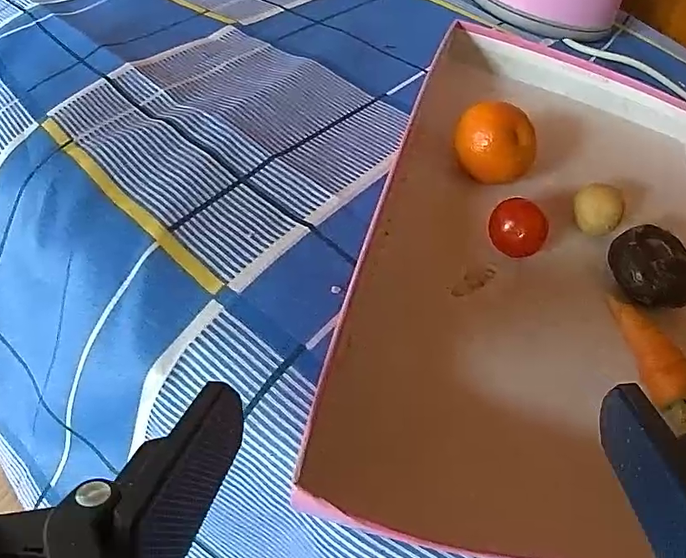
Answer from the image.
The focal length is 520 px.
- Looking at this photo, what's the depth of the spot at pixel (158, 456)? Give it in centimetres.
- The spot at pixel (158, 456) sits about 9 cm away.
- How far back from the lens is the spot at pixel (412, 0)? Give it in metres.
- I'd estimate 0.38 m.
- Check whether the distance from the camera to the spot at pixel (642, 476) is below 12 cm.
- yes
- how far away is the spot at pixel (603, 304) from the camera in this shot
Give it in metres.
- It's 0.20 m away.
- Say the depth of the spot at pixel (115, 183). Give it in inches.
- It's 9 in away.
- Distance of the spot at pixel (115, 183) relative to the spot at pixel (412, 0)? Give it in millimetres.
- ~293 mm
